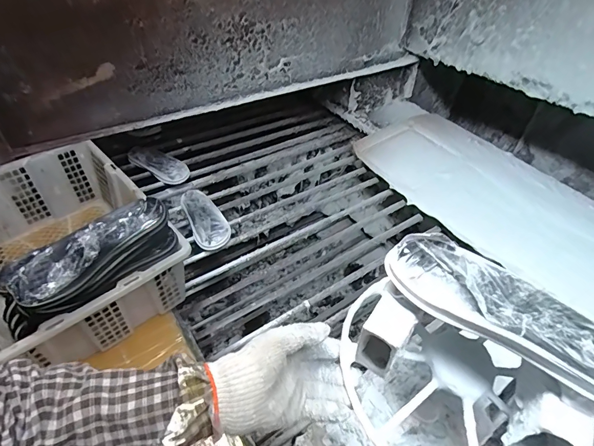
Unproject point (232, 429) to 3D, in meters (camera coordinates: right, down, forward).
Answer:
(-0.062, 0.197, 0.355)

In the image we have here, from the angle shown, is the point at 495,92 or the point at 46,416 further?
the point at 495,92

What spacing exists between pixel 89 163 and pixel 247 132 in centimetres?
60.2

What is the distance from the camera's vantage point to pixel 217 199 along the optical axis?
1.128 m

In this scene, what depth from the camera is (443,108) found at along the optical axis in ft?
5.989

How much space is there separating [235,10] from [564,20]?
0.849 meters

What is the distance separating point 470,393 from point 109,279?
0.526 m

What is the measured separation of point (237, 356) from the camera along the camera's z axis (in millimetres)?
374

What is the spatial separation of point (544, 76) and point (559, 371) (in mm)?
1068

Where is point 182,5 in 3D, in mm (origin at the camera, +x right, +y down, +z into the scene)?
(-270, -513, 879)

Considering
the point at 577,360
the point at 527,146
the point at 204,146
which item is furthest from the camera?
the point at 527,146

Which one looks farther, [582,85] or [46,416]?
[582,85]

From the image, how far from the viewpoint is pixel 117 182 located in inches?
33.73

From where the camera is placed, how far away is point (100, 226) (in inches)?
23.27

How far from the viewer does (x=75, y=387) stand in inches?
14.02

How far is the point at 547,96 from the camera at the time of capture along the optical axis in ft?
3.645

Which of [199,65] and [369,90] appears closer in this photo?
[199,65]

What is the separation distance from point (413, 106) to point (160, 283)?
1.211m

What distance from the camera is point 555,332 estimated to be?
1.095ft

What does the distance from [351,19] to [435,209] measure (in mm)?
657

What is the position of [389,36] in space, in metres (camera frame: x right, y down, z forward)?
(0.328, -0.663, 1.323)

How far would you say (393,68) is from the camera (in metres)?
1.427

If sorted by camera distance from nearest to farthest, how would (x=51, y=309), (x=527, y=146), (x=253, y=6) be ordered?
(x=51, y=309) < (x=253, y=6) < (x=527, y=146)
